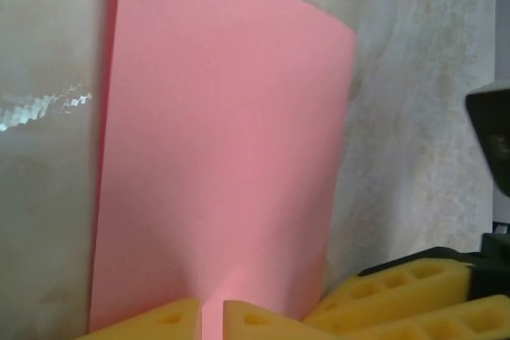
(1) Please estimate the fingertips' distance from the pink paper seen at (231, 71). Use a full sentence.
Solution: The Euclidean distance from the gripper fingertips to the pink paper is 6.2 cm.
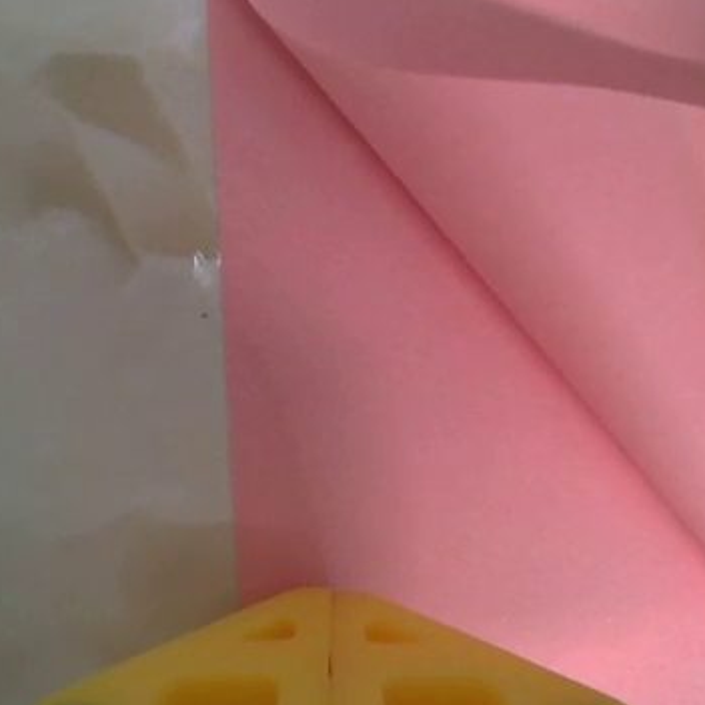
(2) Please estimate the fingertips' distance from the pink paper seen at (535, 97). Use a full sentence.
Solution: The Euclidean distance from the gripper fingertips to the pink paper is 6.7 cm.
